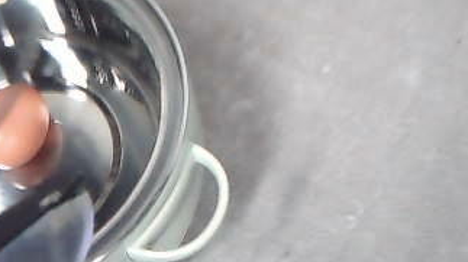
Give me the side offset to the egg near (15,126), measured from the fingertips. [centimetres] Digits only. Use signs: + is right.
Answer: -17.8
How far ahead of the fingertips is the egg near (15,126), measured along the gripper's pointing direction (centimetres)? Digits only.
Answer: 26.3
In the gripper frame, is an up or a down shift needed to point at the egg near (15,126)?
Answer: down
